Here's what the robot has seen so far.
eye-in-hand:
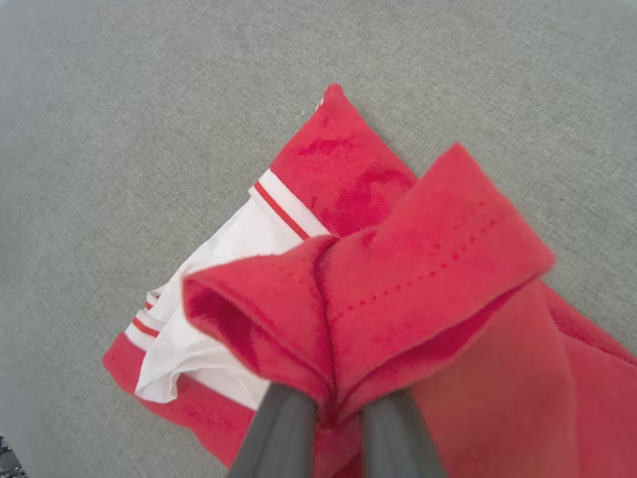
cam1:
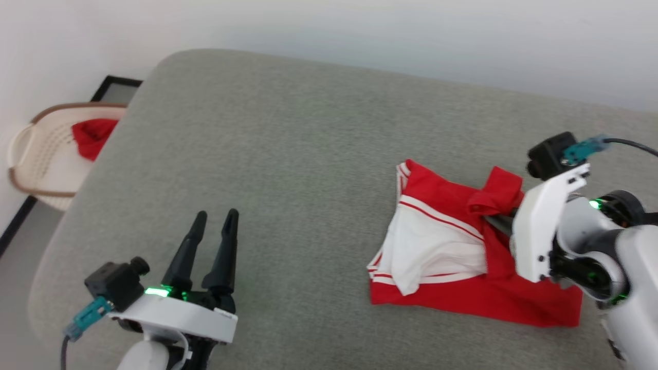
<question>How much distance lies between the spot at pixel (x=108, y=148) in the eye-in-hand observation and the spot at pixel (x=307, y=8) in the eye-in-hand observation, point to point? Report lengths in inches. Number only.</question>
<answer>6.9</answer>
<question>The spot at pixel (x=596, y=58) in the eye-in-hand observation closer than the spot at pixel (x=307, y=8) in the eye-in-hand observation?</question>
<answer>yes</answer>
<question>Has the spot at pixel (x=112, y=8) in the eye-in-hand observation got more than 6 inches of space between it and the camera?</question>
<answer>yes</answer>
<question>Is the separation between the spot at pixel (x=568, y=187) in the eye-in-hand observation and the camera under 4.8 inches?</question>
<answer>no</answer>
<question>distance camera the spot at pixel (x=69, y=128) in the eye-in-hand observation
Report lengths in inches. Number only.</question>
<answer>11.6</answer>
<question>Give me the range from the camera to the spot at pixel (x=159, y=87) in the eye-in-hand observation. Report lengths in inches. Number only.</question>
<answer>11.1</answer>
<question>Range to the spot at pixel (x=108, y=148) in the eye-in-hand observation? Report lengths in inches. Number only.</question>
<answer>10.9</answer>
